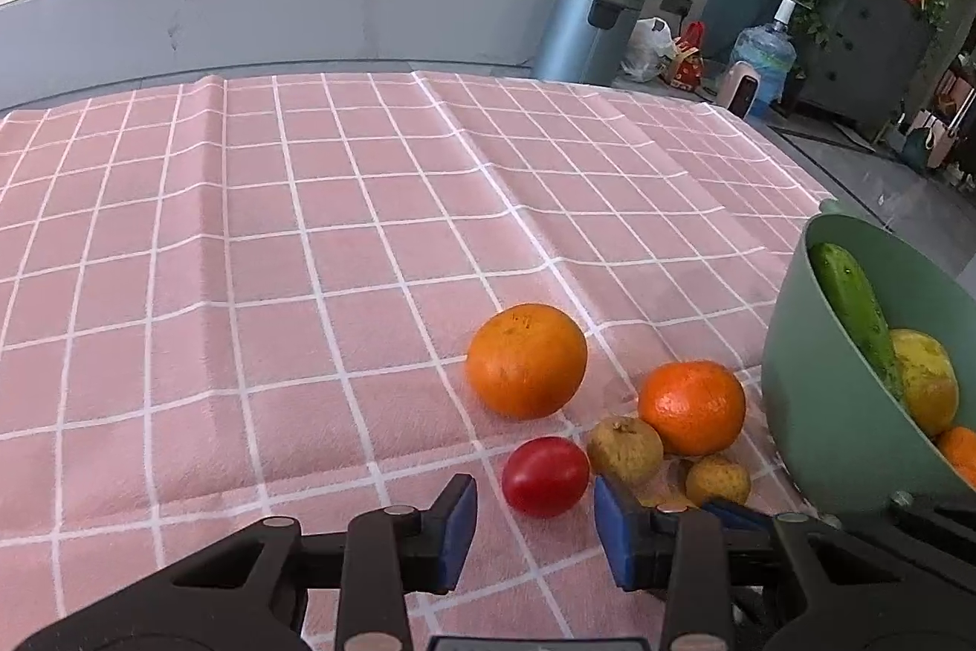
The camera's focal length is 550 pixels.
> Need depth of the green bowl from the camera.
Roughly 7.3in from the viewpoint.
> Need depth of the grey bin from the camera.
Roughly 52.3in from the viewpoint.
> Need depth of the cucumber from the camera.
Roughly 8.9in from the viewpoint.
> Need depth of the red tomato from the camera.
Roughly 6.9in from the viewpoint.
> Need depth of the pink checked cloth from the camera.
Roughly 8.2in from the viewpoint.
> For my lab report, what is the width of the red tomato?
1.2in wide.
